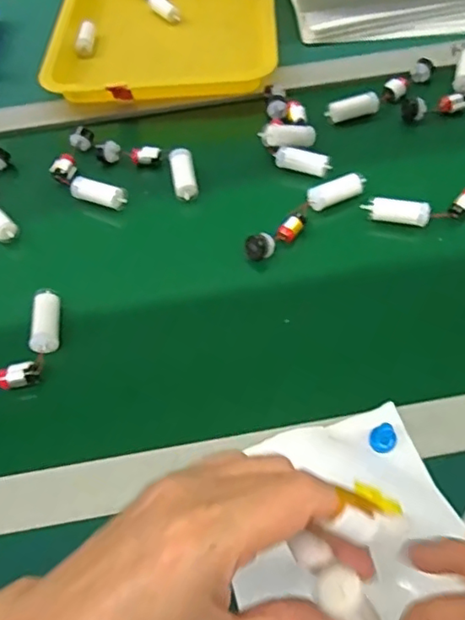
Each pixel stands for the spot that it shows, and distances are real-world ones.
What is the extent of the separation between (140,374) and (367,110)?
363 mm

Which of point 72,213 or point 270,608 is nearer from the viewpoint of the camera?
point 270,608

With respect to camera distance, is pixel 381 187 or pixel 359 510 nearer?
pixel 359 510

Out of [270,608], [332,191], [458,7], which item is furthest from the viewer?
[458,7]

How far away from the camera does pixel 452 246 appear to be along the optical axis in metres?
0.53

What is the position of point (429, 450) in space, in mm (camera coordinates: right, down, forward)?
(137, 98, 404)

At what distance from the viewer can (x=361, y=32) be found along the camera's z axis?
708 millimetres

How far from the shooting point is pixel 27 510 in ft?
1.32

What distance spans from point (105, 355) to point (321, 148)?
1.056 feet

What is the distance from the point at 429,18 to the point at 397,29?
1.72 inches

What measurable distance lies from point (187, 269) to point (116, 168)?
141mm

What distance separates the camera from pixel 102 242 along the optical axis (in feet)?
1.91

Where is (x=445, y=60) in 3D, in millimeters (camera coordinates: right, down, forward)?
(237, -278, 649)

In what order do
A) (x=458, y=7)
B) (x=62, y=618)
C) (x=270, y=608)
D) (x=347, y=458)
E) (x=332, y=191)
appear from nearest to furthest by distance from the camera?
(x=62, y=618), (x=270, y=608), (x=347, y=458), (x=332, y=191), (x=458, y=7)

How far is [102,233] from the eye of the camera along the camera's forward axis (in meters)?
0.59

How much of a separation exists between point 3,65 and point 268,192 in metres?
0.40

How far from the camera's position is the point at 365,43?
2.324ft

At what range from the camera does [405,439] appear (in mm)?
409

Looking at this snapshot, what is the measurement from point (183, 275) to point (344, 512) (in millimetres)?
389

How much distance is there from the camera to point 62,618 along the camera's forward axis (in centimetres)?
20.1

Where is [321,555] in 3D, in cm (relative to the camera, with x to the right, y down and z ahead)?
(3.7, 10.3, 24.3)

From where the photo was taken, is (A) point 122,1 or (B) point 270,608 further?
(A) point 122,1

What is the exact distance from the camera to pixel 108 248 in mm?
580
